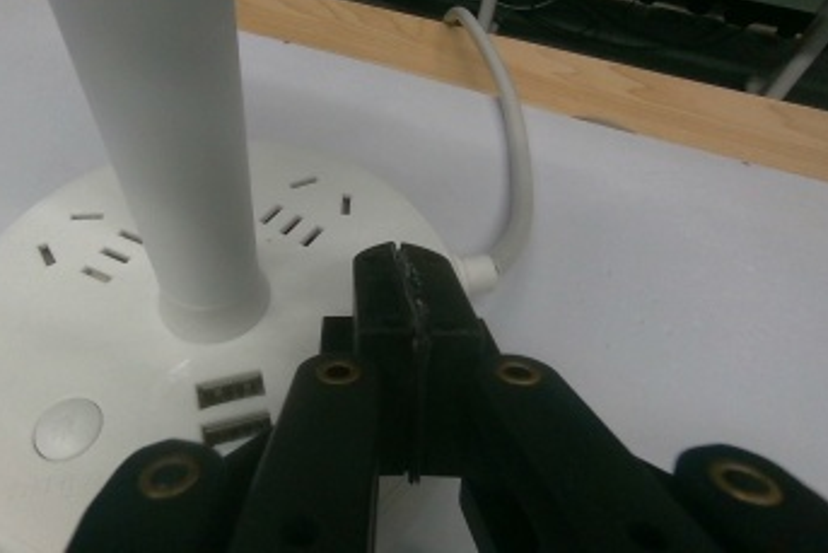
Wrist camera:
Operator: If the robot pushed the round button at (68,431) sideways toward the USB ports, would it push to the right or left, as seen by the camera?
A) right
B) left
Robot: A
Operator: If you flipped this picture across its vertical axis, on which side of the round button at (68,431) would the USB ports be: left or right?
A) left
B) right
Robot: A
